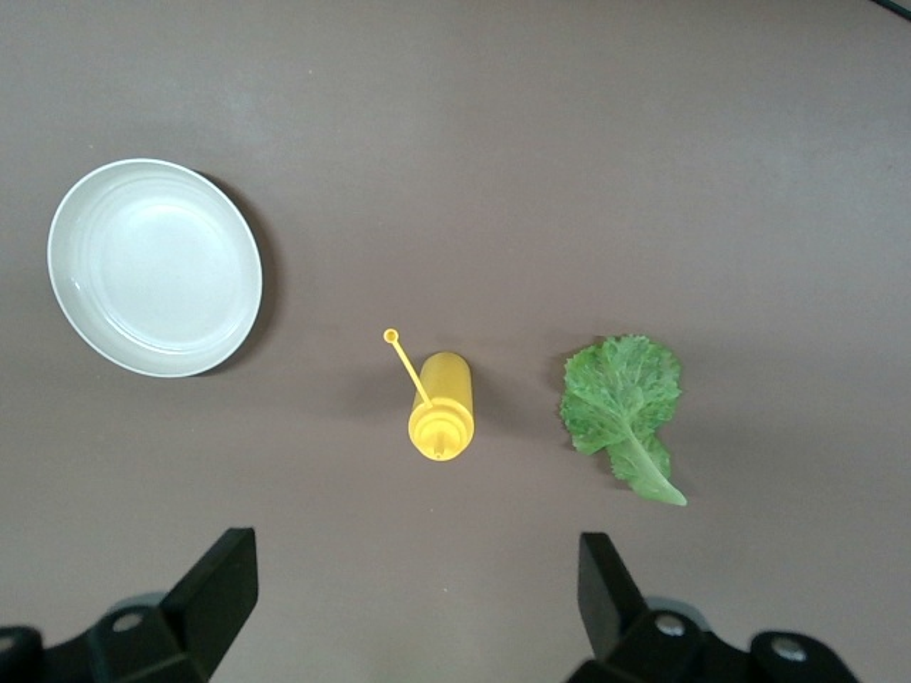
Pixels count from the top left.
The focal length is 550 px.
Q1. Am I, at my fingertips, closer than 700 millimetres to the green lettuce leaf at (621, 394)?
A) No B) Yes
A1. B) Yes

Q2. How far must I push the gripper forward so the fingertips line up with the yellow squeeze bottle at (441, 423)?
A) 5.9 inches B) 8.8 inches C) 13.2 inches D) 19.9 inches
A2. B) 8.8 inches

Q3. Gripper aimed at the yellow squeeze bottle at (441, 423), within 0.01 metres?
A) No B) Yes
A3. A) No

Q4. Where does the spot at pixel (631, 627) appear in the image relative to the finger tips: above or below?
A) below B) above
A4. A) below

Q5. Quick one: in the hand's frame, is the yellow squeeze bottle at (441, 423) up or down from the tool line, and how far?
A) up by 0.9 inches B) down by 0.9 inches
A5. B) down by 0.9 inches

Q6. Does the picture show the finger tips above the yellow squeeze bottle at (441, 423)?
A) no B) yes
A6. A) no

